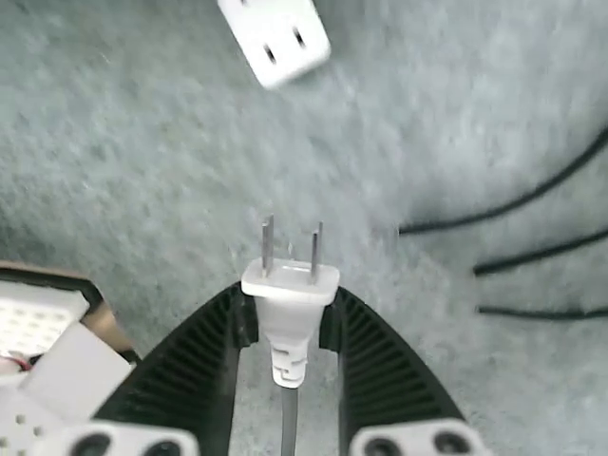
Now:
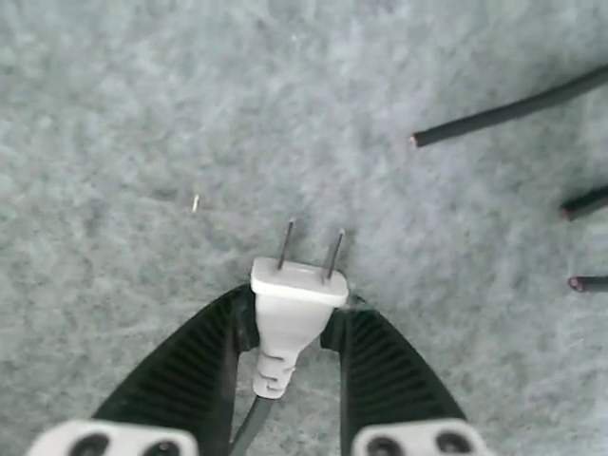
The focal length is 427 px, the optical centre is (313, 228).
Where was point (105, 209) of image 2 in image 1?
[246, 248]
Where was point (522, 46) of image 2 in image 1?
[453, 198]
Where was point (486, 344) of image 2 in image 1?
[430, 336]
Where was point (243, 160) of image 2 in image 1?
[314, 233]
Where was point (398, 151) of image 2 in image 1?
[390, 236]
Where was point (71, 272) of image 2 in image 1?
[224, 274]
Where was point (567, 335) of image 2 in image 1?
[476, 338]
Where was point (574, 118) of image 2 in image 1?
[479, 231]
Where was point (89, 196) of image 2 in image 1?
[240, 241]
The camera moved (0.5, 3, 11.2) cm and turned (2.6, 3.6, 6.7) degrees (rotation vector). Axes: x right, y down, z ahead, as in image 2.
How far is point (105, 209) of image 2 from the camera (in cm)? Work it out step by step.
Match in image 1: (246, 248)
Lens distortion: small
With the camera's turn undone = (246, 248) rotated by (-2.6, -3.6, -6.7) degrees = (222, 277)
Parallax in x = 222 − 105 = 117 px
Pixels from centre = 222 − 313 = -91 px
Depth = (focal length × move right − pixels from centre × move ahead) / parallax = (427 × 0.5 − (-91) × 11.2) / 117 = (213.5 − (-1019.2)) / 117 = 1232.7 / 117 = 10.5 cm
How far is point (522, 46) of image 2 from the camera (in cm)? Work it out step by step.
Match in image 1: (453, 198)
Lens distortion: small
With the camera's turn undone = (453, 198) rotated by (-2.6, -3.6, -6.7) degrees = (420, 204)
Parallax in y = 204 − 46 = 158 px
Pixels from centre = 204 − 228 = -24 px
Depth = (focal length × move down − pixels from centre × move ahead) / parallax = (427 × 3 − (-24) × 11.2) / 158 = (1281 − (-268.8)) / 158 = 1549.8 / 158 = 9.8 cm
